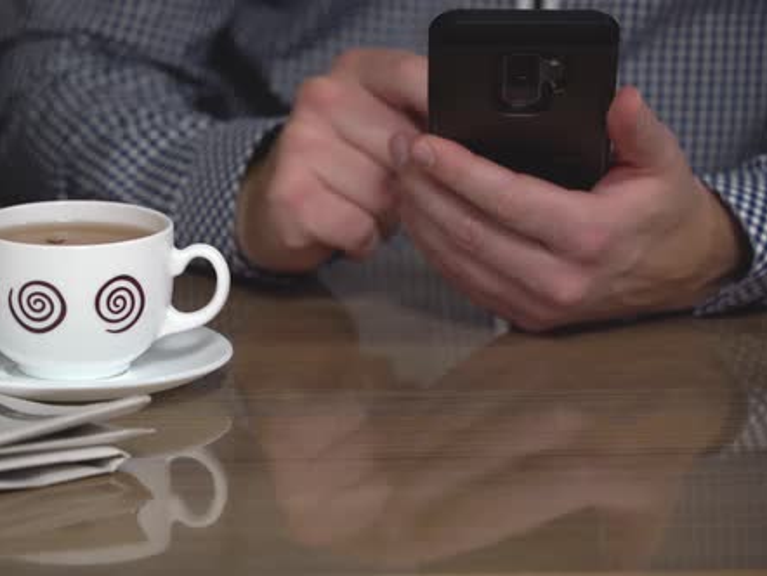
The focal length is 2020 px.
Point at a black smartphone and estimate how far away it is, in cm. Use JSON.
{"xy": [526, 89], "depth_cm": 86.5}
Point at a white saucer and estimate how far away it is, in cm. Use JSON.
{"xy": [4, 375], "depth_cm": 81.4}
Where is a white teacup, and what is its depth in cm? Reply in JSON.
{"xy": [82, 287], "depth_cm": 79.1}
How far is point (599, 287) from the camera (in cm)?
91.1
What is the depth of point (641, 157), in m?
0.898
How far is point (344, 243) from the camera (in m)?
0.994
